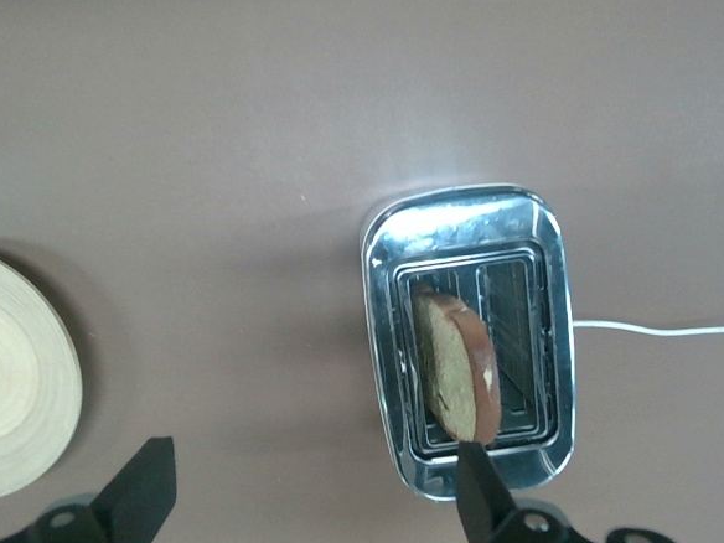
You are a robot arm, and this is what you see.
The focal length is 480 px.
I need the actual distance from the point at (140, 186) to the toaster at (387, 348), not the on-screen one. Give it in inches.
Roughly 13.5 inches in a straight line.
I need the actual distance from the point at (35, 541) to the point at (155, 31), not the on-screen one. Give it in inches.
Roughly 20.8 inches in a straight line.
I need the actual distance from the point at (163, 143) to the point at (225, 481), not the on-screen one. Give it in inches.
Roughly 16.0 inches in a straight line.
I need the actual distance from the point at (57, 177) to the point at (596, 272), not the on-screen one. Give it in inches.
Roughly 24.2 inches in a straight line.
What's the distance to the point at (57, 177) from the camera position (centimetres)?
It's roughly 52.2 centimetres from the lens.
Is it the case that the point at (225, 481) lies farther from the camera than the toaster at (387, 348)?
Yep
